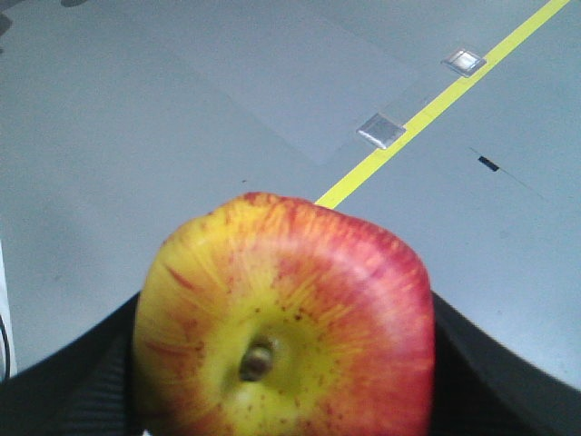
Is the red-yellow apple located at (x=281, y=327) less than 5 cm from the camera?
no
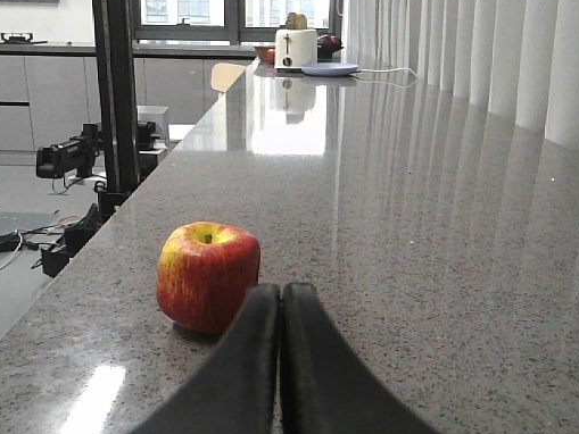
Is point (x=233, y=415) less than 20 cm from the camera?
yes
